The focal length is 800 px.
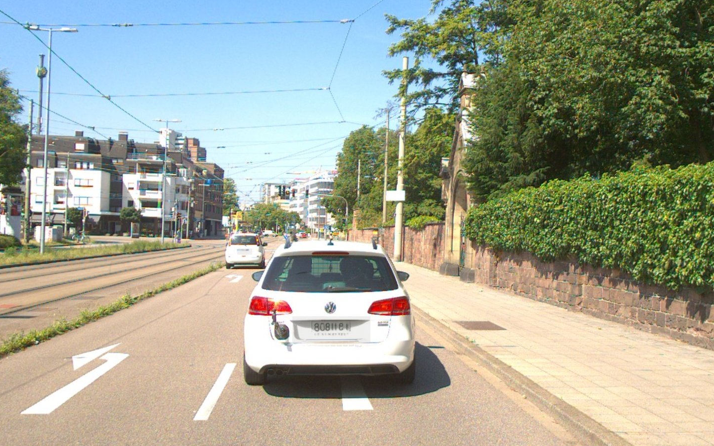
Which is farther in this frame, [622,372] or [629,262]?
[629,262]

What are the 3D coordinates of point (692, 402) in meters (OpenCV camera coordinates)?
(2.92, 1.49, 6.85)

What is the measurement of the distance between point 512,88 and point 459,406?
16.8m

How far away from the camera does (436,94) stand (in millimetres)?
30782

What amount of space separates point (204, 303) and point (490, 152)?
29.6 feet

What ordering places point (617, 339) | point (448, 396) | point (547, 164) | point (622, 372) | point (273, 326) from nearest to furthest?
1. point (273, 326)
2. point (448, 396)
3. point (622, 372)
4. point (617, 339)
5. point (547, 164)

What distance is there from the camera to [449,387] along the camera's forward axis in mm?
7915

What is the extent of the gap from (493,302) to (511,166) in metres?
6.54

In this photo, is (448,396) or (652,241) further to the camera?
(652,241)

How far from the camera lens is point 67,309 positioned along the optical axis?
16223mm

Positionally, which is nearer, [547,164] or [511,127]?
[511,127]

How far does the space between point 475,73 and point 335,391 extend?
22.1m

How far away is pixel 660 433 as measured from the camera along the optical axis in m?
5.72

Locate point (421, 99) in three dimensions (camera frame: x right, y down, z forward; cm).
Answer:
(251, -455, 3108)

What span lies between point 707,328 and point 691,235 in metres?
1.24

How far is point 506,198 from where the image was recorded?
2030 centimetres

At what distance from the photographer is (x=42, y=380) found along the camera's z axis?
8.36 meters

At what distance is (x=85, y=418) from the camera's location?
6.65 metres

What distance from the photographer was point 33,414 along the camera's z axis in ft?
22.3

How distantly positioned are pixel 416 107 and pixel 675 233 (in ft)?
67.2

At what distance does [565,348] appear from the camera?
32.3ft

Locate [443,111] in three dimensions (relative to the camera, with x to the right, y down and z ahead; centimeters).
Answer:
(306, -375, 2837)

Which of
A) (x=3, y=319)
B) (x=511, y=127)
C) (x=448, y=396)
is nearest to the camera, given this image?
(x=448, y=396)
